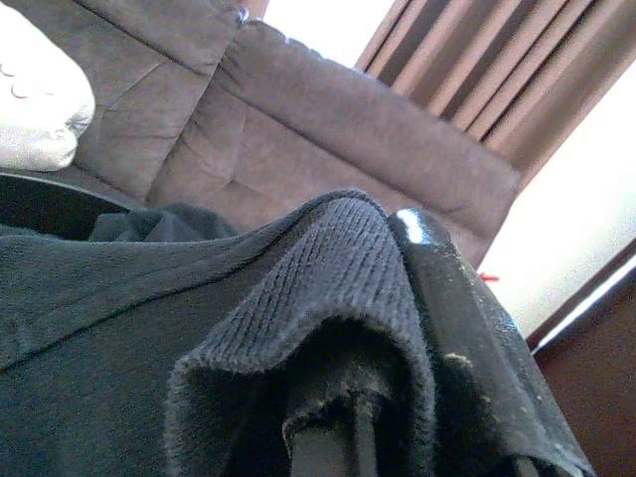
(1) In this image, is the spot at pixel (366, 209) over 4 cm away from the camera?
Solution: Yes
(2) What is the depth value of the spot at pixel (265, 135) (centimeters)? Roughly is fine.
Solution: Its depth is about 92 cm.
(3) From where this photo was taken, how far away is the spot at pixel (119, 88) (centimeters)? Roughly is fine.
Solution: Close to 82 cm.
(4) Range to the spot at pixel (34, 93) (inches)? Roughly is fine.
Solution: The spot at pixel (34, 93) sits about 25 in away.
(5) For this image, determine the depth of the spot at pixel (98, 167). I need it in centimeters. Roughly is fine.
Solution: Its depth is about 84 cm.
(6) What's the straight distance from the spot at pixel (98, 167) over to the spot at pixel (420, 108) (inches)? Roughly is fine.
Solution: 30 in or so.
